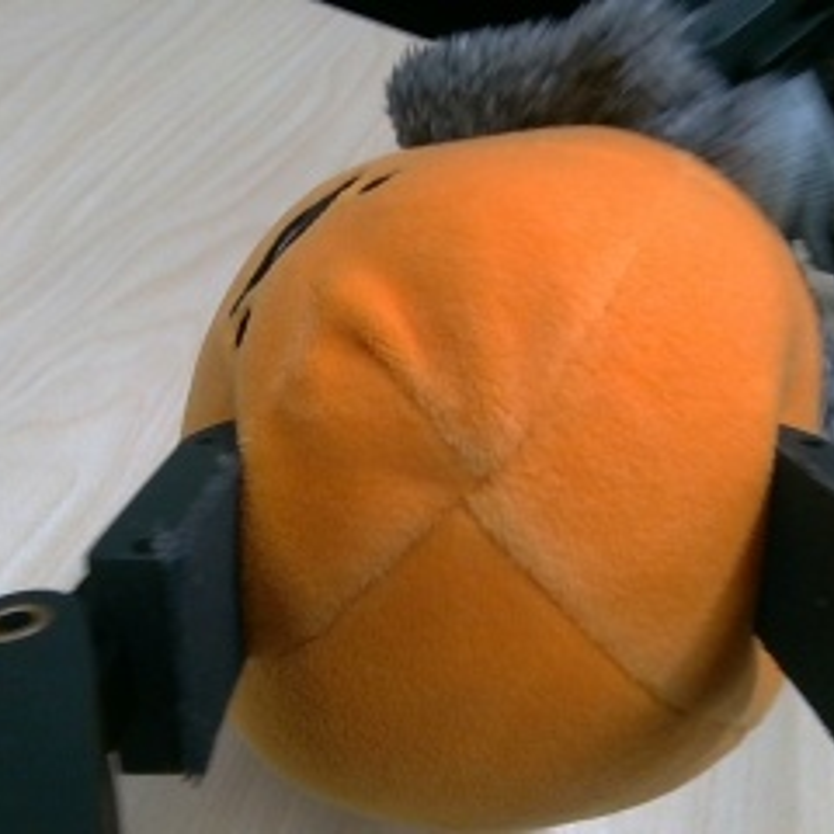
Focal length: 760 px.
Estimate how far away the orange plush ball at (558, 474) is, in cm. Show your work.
Real size: about 6.0 cm
Opposite edges: (244, 519), (774, 444)
Size in pixels = sqrt((774 - 244)^2 + (519 - 444)^2) = 535 px
Depth = focal length * real size / size in pixels = 760 * 6.0 / 535 = 8.5 cm
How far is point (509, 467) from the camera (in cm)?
7.7
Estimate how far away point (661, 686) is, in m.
0.08
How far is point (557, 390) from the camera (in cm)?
7.8
